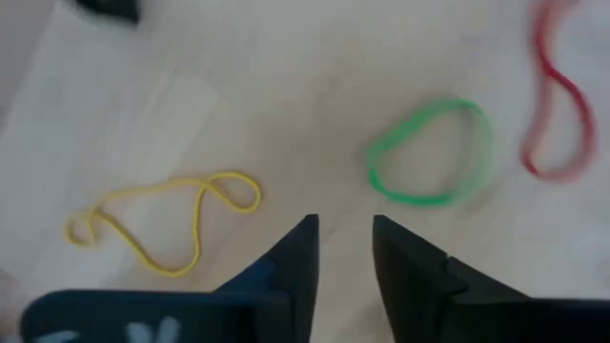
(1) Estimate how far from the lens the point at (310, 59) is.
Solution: About 15.3 centimetres.
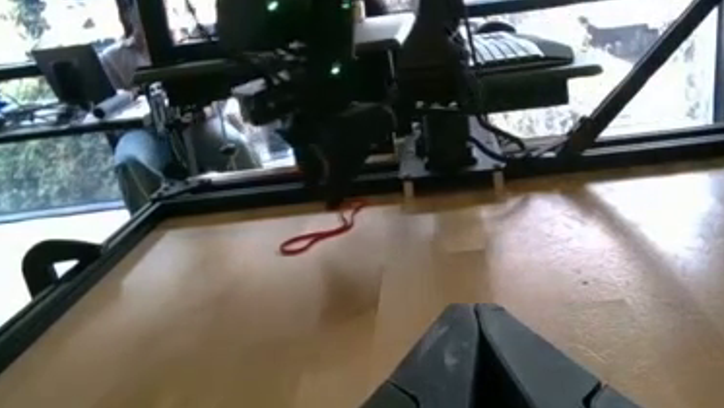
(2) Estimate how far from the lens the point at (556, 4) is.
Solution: About 276.3 centimetres.
